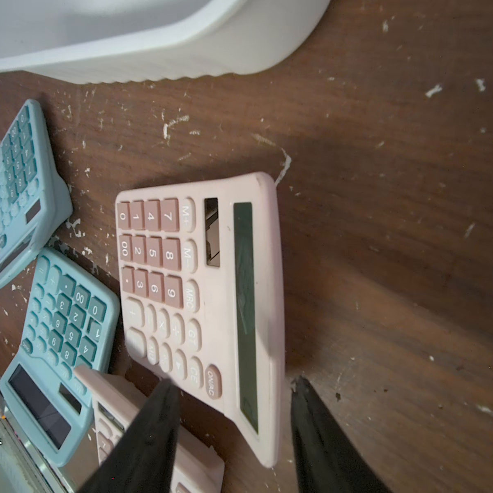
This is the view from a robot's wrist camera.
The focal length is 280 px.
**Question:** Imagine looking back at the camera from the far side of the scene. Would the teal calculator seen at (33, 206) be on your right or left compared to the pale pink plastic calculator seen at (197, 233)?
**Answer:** right

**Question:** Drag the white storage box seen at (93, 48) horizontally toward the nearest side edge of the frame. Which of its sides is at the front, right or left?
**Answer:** left

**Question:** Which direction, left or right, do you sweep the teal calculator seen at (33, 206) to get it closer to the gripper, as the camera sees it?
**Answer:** right

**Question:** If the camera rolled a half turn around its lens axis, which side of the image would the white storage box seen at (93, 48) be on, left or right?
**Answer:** right

